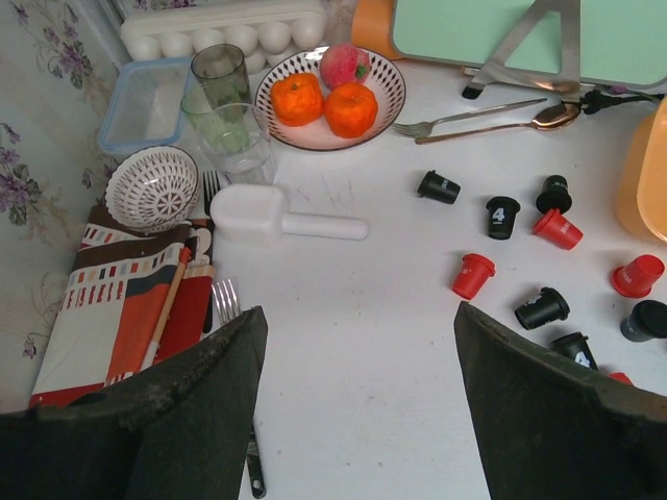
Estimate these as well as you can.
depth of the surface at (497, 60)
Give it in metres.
Close to 0.525 m.
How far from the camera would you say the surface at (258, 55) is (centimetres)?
I'd say 60.3 cm.
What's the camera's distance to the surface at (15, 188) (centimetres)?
Roughly 43.1 cm from the viewpoint.
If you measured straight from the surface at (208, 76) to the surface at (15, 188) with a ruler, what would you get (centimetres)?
approx 27.0 cm
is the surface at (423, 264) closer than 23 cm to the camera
no
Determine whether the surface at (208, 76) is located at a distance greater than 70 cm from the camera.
no
